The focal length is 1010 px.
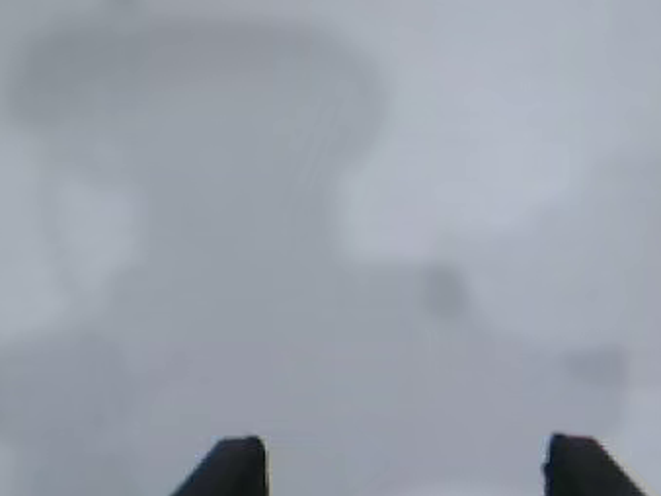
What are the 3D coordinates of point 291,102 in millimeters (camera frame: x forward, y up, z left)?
(238, 34, 9)

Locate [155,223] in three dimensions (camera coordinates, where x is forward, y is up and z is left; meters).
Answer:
(0.241, 0.006, 0.041)

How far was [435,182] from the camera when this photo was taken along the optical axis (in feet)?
0.781

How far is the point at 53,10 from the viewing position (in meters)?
0.239

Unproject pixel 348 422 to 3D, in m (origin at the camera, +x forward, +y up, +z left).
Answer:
(0.242, -0.042, -0.004)

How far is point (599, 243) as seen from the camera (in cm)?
23.7

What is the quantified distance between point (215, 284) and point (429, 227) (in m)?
0.052

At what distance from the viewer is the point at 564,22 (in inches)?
9.24

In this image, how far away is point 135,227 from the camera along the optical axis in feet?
0.791

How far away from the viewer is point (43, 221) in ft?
0.793

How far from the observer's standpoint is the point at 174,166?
240mm

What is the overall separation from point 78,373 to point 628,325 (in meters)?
0.132

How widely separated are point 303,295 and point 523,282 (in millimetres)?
53

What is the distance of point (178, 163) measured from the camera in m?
0.240

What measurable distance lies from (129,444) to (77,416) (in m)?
0.014

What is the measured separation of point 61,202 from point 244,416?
2.59 inches

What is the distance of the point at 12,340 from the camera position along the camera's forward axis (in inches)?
9.58
